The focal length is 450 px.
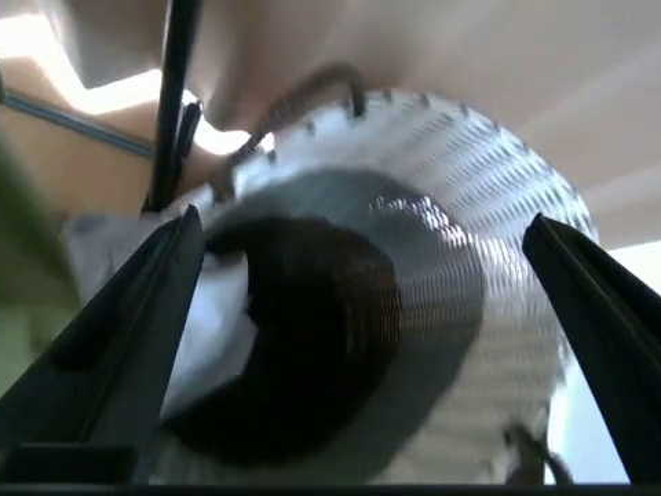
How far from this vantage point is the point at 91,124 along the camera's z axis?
696 millimetres

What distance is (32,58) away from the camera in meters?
0.665

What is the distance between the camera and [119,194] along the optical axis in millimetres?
694

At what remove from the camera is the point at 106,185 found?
0.684 m

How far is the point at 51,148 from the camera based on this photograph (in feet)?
2.145

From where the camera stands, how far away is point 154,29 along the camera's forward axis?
24.87 inches

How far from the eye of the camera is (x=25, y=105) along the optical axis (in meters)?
0.647

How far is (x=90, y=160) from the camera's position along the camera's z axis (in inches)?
26.54

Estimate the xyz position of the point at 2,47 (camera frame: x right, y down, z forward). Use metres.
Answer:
(-0.480, -0.294, 0.649)

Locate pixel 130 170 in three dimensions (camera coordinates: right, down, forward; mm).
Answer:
(-320, -124, 715)

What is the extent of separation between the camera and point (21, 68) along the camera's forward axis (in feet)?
2.153
